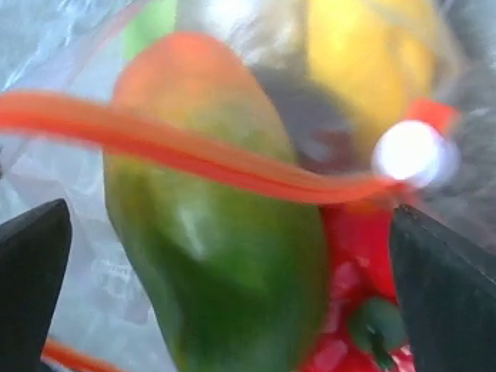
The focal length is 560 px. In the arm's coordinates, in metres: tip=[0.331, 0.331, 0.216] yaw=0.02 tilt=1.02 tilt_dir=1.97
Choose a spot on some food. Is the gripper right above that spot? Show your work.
Food: at (228, 261)
Where the gripper would land: (227, 217)
Offset right in the picture ≈ 0.000 m
Offset up in the picture ≈ -0.012 m
Picture right, in the arm's axes = (cos(yaw), sin(yaw)) = (cos(0.02), sin(0.02)) = (1.000, 0.020)
Picture up, in the arm's axes = (-sin(yaw), cos(yaw)) = (-0.020, 1.000)
Move = offset right × picture right + offset up × picture up = 0.000 × (1.000, 0.020) + (-0.012) × (-0.020, 1.000) = (0.000, -0.012) m
New position = tip + move = (0.331, 0.331) + (0.000, -0.012) = (0.331, 0.319) m
Length of the move = √(0.000² + (-0.012)²) = 0.012 m
Lined up (within 0.02 m)? 0.012 < 0.02, so yes
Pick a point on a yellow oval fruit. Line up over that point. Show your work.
Yellow oval fruit: at (371, 12)
Where the gripper would land: (227, 217)
Offset right in the picture ≈ -0.002 m
Offset up in the picture ≈ 0.087 m
Picture right, in the arm's axes = (cos(yaw), sin(yaw)) = (cos(0.02), sin(0.02)) = (1.000, 0.020)
Picture up, in the arm's axes = (-sin(yaw), cos(yaw)) = (-0.020, 1.000)
Move = offset right × picture right + offset up × picture up = -0.002 × (1.000, 0.020) + 0.087 × (-0.020, 1.000) = (-0.004, 0.087) m
New position = tip + move = (0.331, 0.331) + (-0.004, 0.087) = (0.327, 0.418) m
Length of the move = √((-0.004)² + 0.087²) = 0.087 m
Lined up before moving (within 0.02 m)? 0.087 ≥ 0.02, so no
